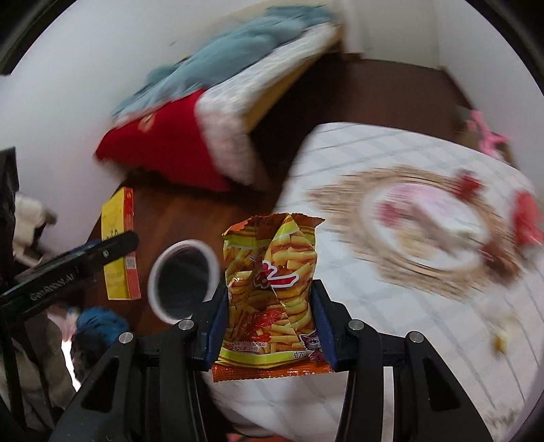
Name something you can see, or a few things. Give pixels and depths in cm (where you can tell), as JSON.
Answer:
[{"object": "bin", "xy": [153, 272], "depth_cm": 57.7}, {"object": "crumpled orange-and-yellow snack bag", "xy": [272, 289]}, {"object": "bench", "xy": [340, 289], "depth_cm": 25.1}]

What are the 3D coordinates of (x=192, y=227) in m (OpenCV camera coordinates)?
(-0.390, -0.015, 1.008)

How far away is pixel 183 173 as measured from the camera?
96.6cm

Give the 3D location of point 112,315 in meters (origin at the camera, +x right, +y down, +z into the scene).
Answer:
(-0.737, 0.392, 0.710)

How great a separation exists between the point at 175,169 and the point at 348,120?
1010mm

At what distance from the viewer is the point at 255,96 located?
0.61m

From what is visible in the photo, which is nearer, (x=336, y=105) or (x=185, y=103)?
(x=185, y=103)

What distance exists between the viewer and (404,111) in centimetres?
97.8

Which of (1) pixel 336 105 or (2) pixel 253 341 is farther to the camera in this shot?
(1) pixel 336 105

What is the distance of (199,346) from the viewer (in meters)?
0.07

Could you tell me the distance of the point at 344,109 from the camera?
44.18 inches

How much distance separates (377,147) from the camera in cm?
34.4

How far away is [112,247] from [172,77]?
89.6 cm

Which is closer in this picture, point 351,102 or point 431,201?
point 431,201

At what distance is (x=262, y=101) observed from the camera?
686mm

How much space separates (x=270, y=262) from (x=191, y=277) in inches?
26.33

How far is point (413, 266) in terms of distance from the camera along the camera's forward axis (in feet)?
0.75

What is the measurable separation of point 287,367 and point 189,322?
6.0 cm
